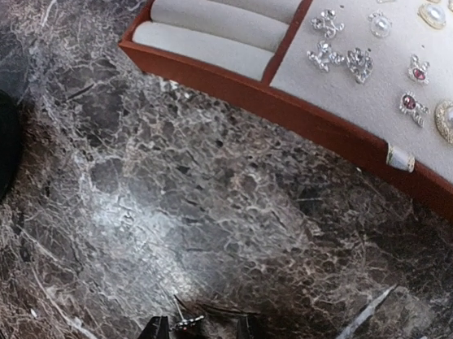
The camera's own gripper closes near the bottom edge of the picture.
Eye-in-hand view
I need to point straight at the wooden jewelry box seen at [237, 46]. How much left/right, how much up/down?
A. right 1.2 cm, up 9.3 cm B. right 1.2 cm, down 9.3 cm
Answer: A. right 1.2 cm, up 9.3 cm
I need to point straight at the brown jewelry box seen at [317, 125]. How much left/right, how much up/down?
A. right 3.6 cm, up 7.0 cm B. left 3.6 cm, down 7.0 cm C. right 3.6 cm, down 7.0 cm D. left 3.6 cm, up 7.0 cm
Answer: A. right 3.6 cm, up 7.0 cm
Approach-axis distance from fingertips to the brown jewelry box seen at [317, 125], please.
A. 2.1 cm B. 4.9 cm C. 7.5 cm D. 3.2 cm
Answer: A. 2.1 cm
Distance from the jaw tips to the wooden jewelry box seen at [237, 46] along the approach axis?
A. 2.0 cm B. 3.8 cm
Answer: B. 3.8 cm
